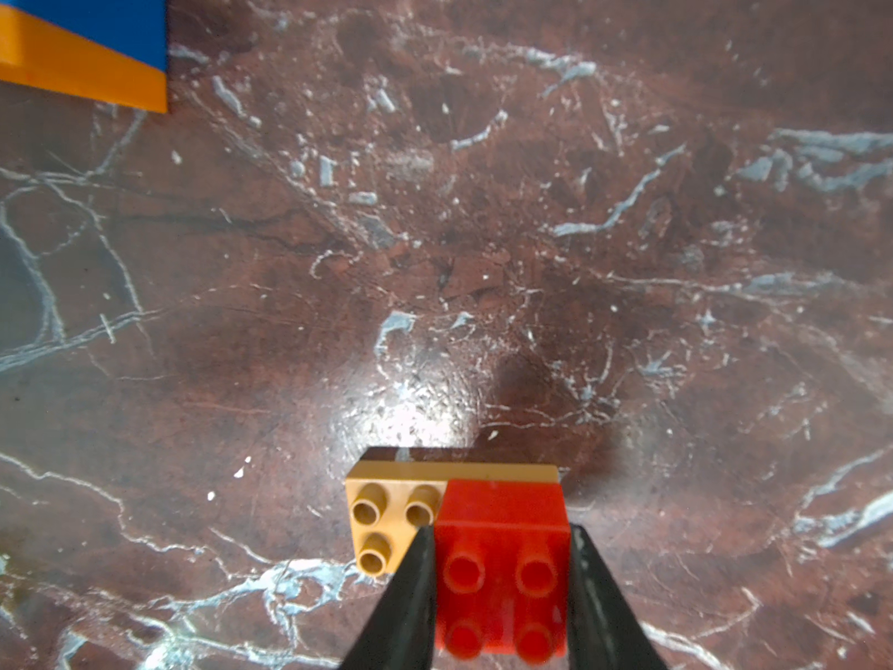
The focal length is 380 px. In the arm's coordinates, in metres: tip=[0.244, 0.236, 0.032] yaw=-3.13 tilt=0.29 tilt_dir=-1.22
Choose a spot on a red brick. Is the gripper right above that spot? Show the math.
Red brick: pixel (502, 592)
Going straight down, the gripper lands at: (501, 543)
Offset right in the picture ≈ 0.002 m
Offset up in the picture ≈ -0.003 m
Picture right, in the arm's axes = (cos(yaw), sin(yaw)) = (cos(-3.13), sin(-3.13)) = (-1.000, -0.012)
Picture up, in the arm's axes = (-sin(yaw), cos(yaw)) = (0.012, -1.000)
Move = offset right × picture right + offset up × picture up = 0.002 × (-1.000, -0.012) + (-0.003) × (0.012, -1.000) = (-0.002, 0.003) m
Goal = tip + move = (0.244, 0.236) + (-0.002, 0.003) = (0.242, 0.239) m
Distance to move = √((-0.002)² + 0.003²) = 0.004 m
Lined up (within 0.02 m)? 0.004 < 0.02, so yes
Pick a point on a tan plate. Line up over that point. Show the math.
Tan plate: pixel (389, 515)
Going straight down, the gripper lands at: (501, 543)
Offset right in the picture ≈ -0.035 m
Offset up in the picture ≈ -0.005 m (measured parallel to the ground, though from here the point appears above the landing spot)
Picture right, in the arm's axes = (cos(yaw), sin(yaw)) = (cos(-3.13), sin(-3.13)) = (-1.000, -0.012)
Picture up, in the arm's axes = (-sin(yaw), cos(yaw)) = (0.012, -1.000)
Move = offset right × picture right + offset up × picture up = -0.035 × (-1.000, -0.012) + (-0.005) × (0.012, -1.000) = (0.035, 0.005) m
Goal = tip + move = (0.244, 0.236) + (0.035, 0.005) = (0.279, 0.241) m
Distance to move = √(0.035² + 0.005²) = 0.035 m
Lined up to begin with (within 0.02 m)? 0.035 ≥ 0.02, so no
